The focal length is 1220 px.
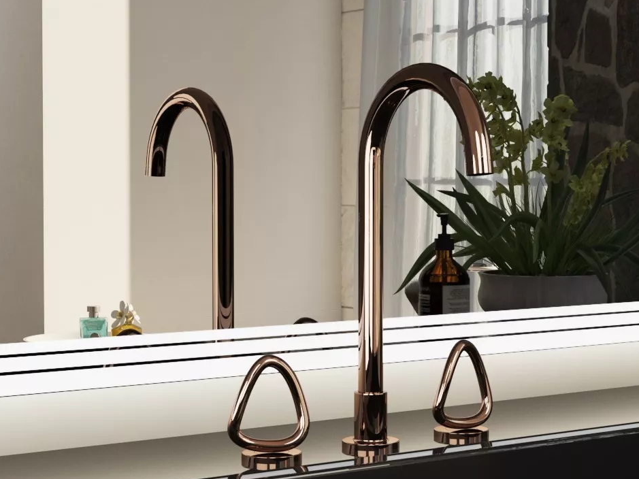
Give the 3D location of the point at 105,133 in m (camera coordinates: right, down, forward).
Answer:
(-0.23, -0.12, 1.35)

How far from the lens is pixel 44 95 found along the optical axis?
131 cm

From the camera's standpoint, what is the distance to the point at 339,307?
1505 mm

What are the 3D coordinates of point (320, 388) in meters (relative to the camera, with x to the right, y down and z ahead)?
(0.00, 0.18, 1.49)

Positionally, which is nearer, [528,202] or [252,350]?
[252,350]

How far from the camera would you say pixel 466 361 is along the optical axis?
161 cm

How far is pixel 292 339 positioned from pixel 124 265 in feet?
0.78

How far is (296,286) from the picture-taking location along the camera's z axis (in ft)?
4.85

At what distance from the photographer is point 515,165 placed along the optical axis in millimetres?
1708

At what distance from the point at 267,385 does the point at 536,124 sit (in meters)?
0.58

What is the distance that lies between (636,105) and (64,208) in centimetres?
96

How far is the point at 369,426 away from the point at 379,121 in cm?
32

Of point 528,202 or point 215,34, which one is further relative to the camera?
point 528,202

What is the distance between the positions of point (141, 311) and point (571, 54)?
0.77 metres

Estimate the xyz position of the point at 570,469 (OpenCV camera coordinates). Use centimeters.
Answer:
(27, 25, 133)

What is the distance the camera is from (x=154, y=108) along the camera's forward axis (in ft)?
4.51

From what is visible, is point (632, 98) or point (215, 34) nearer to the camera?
point (215, 34)

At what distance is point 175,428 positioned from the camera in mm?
1402

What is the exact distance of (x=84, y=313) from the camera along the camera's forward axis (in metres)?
1.34

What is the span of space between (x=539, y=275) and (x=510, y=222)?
93 millimetres

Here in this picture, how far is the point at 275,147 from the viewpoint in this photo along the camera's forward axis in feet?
4.83
